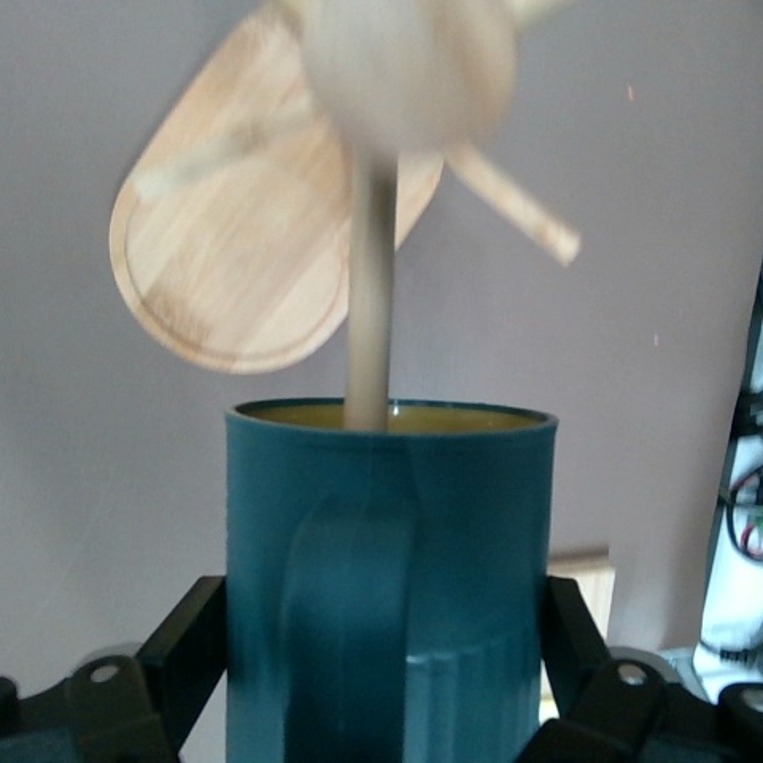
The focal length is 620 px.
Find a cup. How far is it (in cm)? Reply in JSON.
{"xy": [385, 579], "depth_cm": 9.0}
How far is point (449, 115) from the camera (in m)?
0.097
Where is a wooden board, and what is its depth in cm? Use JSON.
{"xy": [231, 263], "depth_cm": 35.1}
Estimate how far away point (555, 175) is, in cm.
36.0
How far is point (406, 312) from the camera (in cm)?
38.6
